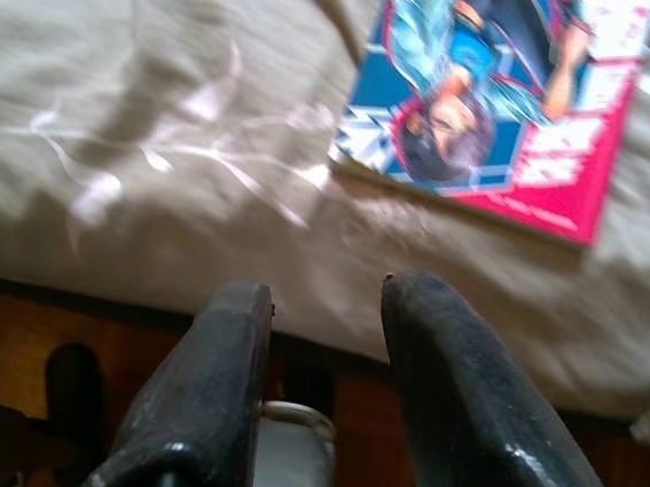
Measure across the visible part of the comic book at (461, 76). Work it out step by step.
Actual size ≈ 15.0 cm
Edges: (365, 48), (624, 124)
Size in the image = sqrt((624 - 365)^2 + (124 - 48)^2) = 270 px
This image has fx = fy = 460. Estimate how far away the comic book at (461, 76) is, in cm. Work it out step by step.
Distance from the camera = focal length * actual size / size in the image = 460 * 15.0 / 270 = 25.6 cm
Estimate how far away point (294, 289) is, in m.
0.273
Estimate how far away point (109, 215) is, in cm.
25.1
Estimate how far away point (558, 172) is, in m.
0.248
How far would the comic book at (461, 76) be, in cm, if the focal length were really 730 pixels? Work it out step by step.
Distance from the camera = focal length * actual size / size in the image = 730 * 15.0 / 270 = 40.6 cm
